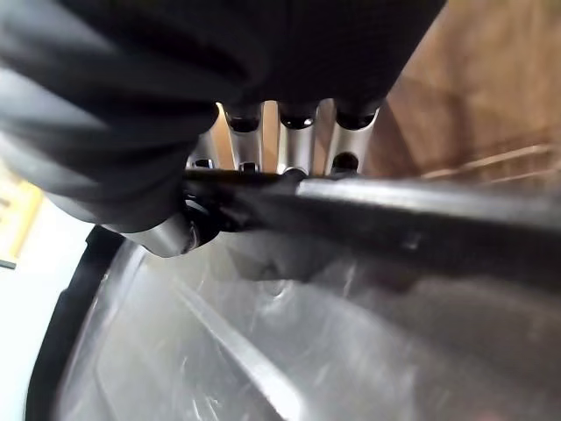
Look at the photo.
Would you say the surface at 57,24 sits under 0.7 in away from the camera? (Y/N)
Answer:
N
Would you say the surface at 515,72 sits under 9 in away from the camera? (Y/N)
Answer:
Y
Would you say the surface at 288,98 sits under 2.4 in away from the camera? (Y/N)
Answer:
N
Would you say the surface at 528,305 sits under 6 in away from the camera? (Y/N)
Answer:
Y
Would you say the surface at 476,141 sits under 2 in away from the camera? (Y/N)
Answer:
N
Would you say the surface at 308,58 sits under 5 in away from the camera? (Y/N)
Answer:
Y
